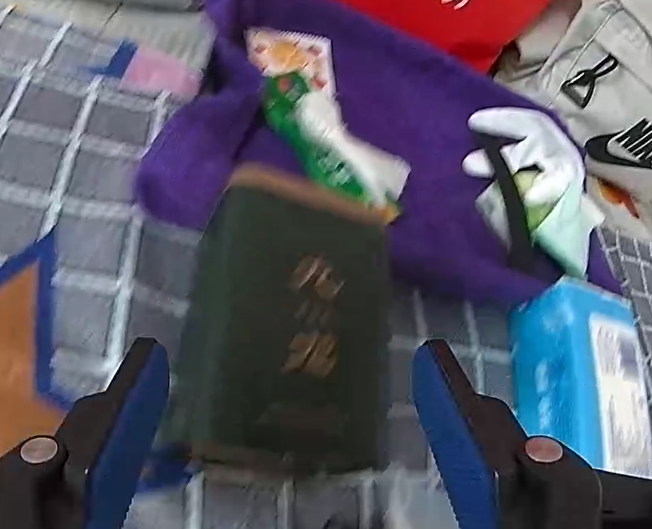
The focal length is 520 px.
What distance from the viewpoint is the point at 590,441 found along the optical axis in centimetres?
25.1

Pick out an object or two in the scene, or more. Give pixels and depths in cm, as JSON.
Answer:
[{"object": "towel rest snack sachets", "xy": [315, 131], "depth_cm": 29.8}, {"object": "purple towel", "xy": [433, 139], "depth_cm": 38.8}, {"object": "dark green box", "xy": [290, 307], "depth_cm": 19.6}, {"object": "white glove", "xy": [533, 148], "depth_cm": 37.1}, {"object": "blue tissue pack", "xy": [575, 373], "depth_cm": 27.3}]

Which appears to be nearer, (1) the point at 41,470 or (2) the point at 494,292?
(1) the point at 41,470

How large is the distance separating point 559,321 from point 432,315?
0.081 m

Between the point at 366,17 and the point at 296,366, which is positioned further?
the point at 366,17

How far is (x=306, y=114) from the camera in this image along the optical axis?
297 mm

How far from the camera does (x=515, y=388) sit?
318mm

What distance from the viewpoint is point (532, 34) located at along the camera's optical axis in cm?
42.1

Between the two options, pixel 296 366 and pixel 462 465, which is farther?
pixel 296 366

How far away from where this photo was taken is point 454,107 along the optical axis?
42.1 cm

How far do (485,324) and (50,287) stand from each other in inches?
10.26

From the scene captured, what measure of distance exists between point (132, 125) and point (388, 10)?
22.7 cm

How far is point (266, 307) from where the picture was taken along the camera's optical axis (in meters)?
0.192

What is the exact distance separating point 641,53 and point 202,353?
47.4cm

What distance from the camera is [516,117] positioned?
371mm

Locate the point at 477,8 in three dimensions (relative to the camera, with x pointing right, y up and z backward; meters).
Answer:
(0.126, 0.203, -0.367)

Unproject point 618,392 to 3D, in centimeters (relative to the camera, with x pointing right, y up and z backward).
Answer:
(18.3, -8.3, -27.9)

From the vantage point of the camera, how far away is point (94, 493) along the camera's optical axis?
0.068m
